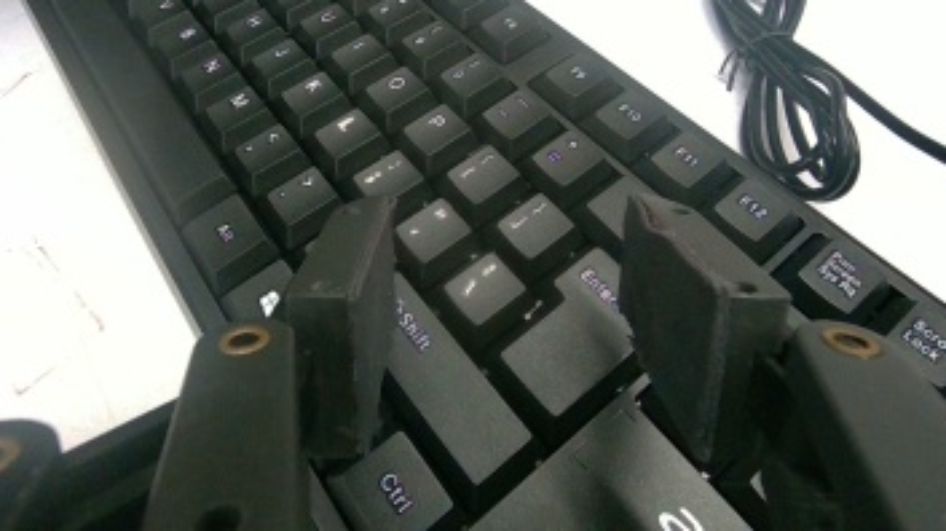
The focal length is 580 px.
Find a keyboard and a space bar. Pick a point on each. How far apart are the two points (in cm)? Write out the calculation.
Keyboard: pixel (306, 68), depth ≈ 16.8 cm
Space bar: pixel (191, 183), depth ≈ 14.8 cm
Gap across the image ≈ 4.2 cm
Depth gap = 16.8 - 14.8 = 2.0 cm
Total distance = √(gap across the image² + depth gap²) = √(4.2² + 2.0²) = 4.7 cm
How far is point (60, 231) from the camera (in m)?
0.165
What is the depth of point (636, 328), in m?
0.105
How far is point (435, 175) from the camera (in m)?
0.146
